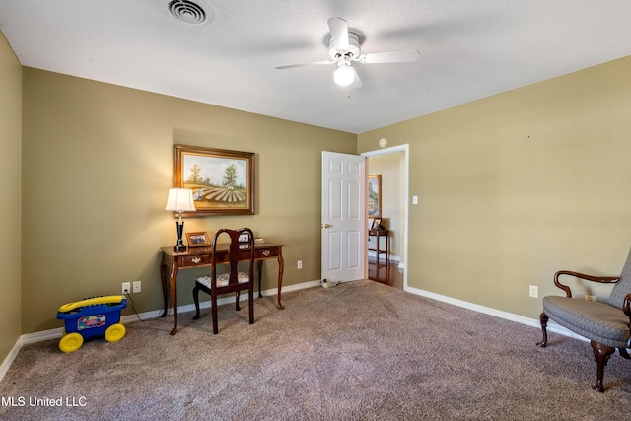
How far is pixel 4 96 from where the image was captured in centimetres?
205

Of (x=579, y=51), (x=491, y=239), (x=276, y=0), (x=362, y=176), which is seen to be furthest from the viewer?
(x=362, y=176)

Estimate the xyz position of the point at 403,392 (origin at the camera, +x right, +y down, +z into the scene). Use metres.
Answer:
(0.56, 1.17, 1.82)

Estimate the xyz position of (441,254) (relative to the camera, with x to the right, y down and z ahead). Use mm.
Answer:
(1622, 572, 3666)

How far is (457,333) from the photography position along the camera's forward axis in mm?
2670

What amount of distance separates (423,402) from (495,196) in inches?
92.6

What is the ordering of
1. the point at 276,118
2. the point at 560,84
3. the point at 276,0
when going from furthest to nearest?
1. the point at 276,118
2. the point at 560,84
3. the point at 276,0

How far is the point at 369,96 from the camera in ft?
10.4

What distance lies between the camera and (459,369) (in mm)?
2080

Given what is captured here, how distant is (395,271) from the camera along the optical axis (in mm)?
5289

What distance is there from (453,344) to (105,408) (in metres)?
2.55

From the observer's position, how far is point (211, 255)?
2.75 metres

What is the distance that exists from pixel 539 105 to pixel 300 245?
320 cm

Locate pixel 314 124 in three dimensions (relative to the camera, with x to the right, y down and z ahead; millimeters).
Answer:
(-22, -1290, 4273)

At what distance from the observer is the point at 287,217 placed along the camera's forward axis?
4055mm

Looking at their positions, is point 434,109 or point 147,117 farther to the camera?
point 434,109

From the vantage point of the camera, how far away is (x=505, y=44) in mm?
2176

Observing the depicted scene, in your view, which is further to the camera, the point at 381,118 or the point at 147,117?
the point at 381,118

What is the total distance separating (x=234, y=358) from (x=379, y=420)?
119cm

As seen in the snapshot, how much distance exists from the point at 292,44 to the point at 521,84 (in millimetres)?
2360

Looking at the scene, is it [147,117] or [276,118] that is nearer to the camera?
[147,117]

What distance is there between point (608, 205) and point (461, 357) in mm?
1832

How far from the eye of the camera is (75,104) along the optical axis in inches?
106
